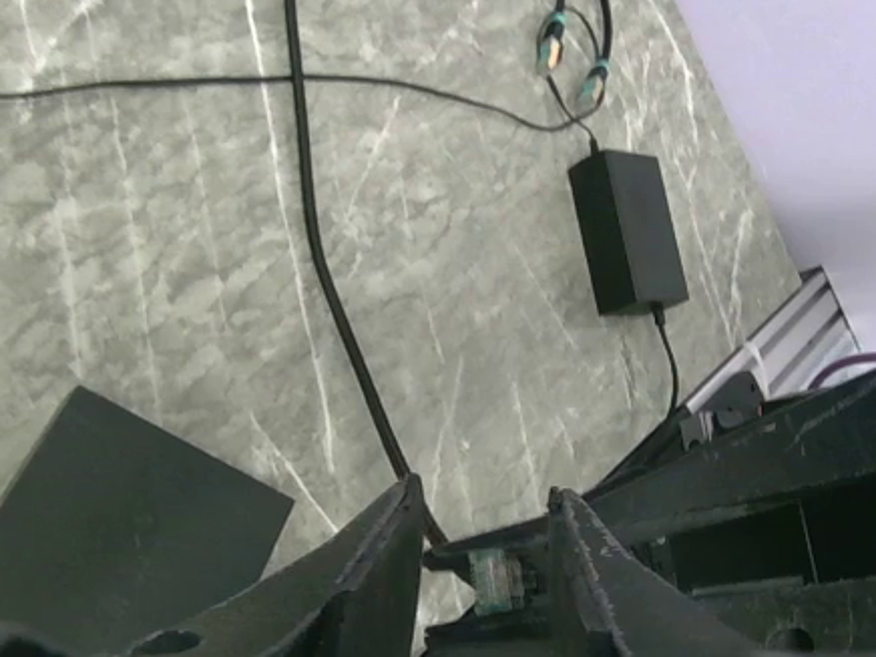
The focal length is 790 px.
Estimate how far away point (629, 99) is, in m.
0.60
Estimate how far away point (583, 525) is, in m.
0.12
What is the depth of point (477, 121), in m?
0.49
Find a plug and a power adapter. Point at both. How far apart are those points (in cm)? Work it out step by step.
Plug: pixel (495, 577), depth: about 16.9 cm
Power adapter: pixel (629, 228), depth: about 51.2 cm
Gap across the image: about 17.3 cm
Depth gap = 51.2 - 16.9 = 34.3 cm
Straight-line distance = sqrt(gap across the image^2 + depth gap^2) = sqrt(17.3^2 + 34.3^2) = 38.4 cm
